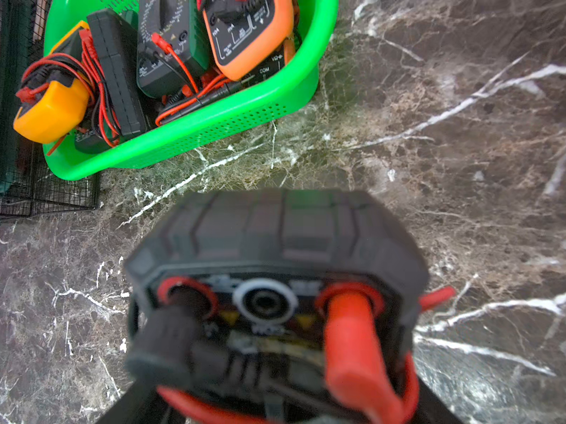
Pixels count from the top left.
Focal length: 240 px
Depth estimate for pixel 94,343, please.
Answer:
~37.5 centimeters
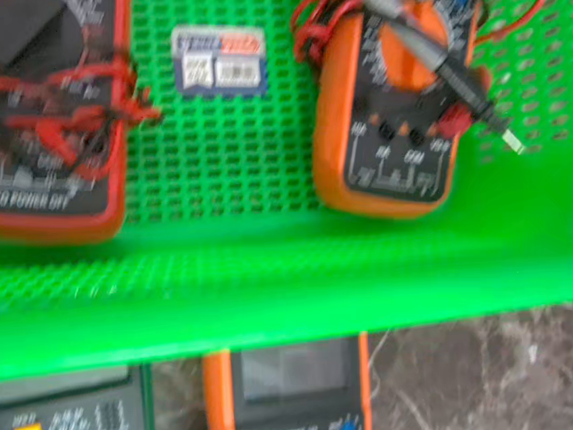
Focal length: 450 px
Depth estimate for the red-black multimeter at 27,48, please.
Answer:
~17.7 centimeters
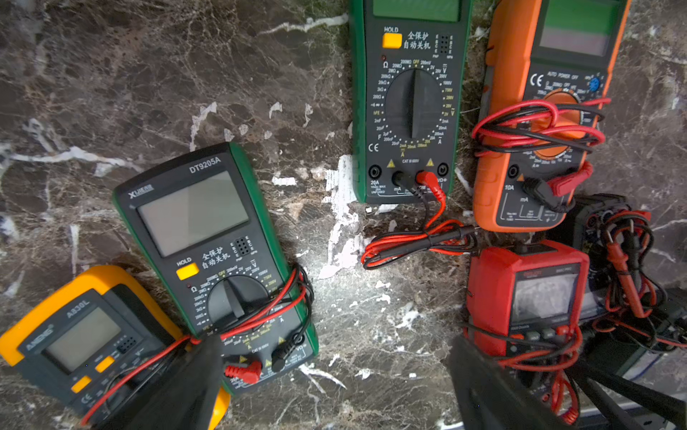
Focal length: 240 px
Depth estimate for the green multimeter at 215,257, please.
Answer:
~16.7 centimeters
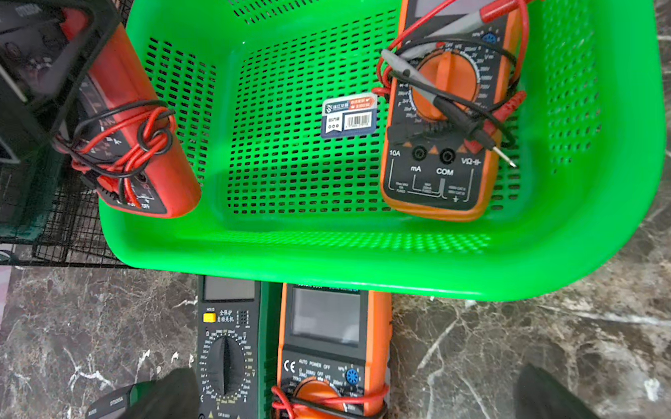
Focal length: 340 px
Depth estimate for the bright green basket at 346,269, please.
Answer:
~17.7 centimeters
